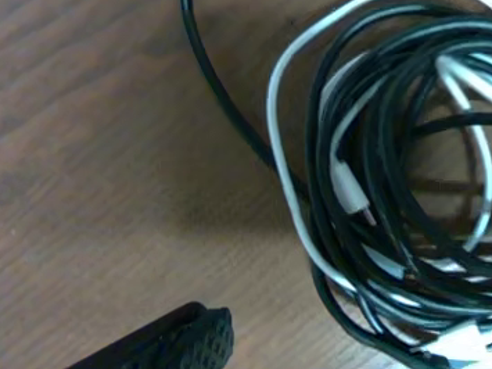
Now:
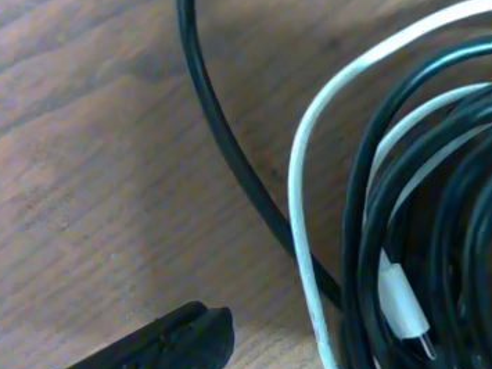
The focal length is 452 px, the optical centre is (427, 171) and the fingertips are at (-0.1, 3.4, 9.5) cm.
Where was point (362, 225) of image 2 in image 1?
[317, 132]
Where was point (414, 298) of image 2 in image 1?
[356, 183]
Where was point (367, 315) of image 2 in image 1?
[326, 197]
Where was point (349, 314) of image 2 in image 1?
[315, 200]
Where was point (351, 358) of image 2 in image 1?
[320, 233]
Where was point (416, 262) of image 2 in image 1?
[359, 161]
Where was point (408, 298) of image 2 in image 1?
[352, 184]
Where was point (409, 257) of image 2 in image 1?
[355, 160]
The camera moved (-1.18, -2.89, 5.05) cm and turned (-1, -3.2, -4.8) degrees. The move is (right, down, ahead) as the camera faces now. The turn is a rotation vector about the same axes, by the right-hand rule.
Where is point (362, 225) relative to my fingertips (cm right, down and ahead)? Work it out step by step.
Same point in image 1: (317, 132)
Lens distortion: small
Without the rotation = (317, 132) rotated by (1, 3.2, 4.8) degrees = (347, 117)
Shift in y = 117 - 225 = -108 px
Pixels from centre = 117 - 171 = -54 px
Depth = (focal length * move down - pixels from centre * move ahead) / shift = (452 * (-2.89) - (-54) * 5.05) / (-108) = (-1306.28 - (-272.7)) / (-108) = -1033.58 / (-108) = 9.6 cm
Right of the camera = (x - centre x) * depth / focal length = (362 - 427) * 9.6 / 452 = -1.4 cm
Down from the camera = (y - centre y) * depth / focal length = (225 - 171) * 9.6 / 452 = 1.1 cm
From the fingertips = (right, down, depth) - fingertips = (-1.4, 1.1, 9.6) - (-0.1, 3.4, 9.5) = (-1.3, -2.3, 0.1) cm
Is that point where the fingertips would close? no
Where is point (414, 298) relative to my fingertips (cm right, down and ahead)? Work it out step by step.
Same point in image 1: (356, 183)
Lens distortion: small
Without the rotation = (356, 183) rotated by (1, 3.2, 4.8) degrees = (381, 170)
Shift in y = 170 - 298 = -128 px
Pixels from centre = 170 - 171 = -1 px
Depth = (focal length * move down - pixels from centre * move ahead) / shift = (452 * (-2.89) - (-1) * 5.05) / (-128) = (-1306.28 - (-5.05)) / (-128) = -1301.23 / (-128) = 10.2 cm
Right of the camera = (x - centre x) * depth / focal length = (414 - 427) * 10.2 / 452 = -0.3 cm
Down from the camera = (y - centre y) * depth / focal length = (298 - 171) * 10.2 / 452 = 2.9 cm
From the fingertips = (right, down, depth) - fingertips = (-0.3, 2.9, 10.2) - (-0.1, 3.4, 9.5) = (-0.2, -0.5, 0.7) cm
Is that point where the fingertips would close? maybe
